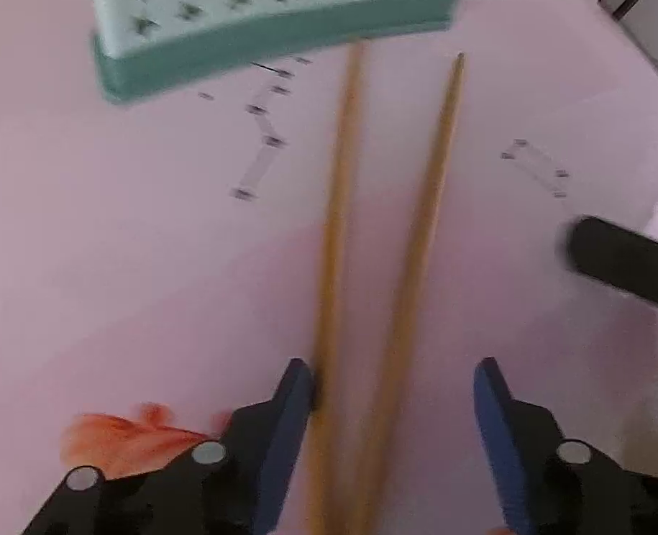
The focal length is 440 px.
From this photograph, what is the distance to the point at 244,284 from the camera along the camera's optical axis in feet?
0.468

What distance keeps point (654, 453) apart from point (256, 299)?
0.187 m

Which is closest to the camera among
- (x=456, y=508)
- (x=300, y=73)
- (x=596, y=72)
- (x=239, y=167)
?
(x=456, y=508)

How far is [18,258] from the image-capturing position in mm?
127

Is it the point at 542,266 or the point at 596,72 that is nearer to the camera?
the point at 542,266

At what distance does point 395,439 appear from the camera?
0.133 m

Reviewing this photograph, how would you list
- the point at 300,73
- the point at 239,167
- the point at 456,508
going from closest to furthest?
1. the point at 456,508
2. the point at 239,167
3. the point at 300,73

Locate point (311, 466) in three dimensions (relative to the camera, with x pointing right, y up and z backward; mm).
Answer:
(-7, -60, -125)

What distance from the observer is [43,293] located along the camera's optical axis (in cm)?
12.6

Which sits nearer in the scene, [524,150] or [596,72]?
[524,150]

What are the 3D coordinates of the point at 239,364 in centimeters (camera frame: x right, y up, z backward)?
(-2.8, -3.0, -13.3)

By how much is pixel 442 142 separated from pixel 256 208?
88 millimetres

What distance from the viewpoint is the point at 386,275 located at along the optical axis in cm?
15.4

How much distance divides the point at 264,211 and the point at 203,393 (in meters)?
0.066

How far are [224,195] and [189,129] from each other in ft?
0.107

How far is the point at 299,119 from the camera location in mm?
172

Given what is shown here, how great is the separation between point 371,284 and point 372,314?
11 mm

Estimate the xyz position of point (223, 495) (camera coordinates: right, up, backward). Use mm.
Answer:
(-21, -42, -73)

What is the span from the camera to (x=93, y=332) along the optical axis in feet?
0.412

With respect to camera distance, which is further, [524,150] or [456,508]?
[524,150]

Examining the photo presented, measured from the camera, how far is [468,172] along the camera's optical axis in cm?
18.1

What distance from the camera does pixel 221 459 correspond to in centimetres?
7.9

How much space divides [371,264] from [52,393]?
0.117 meters
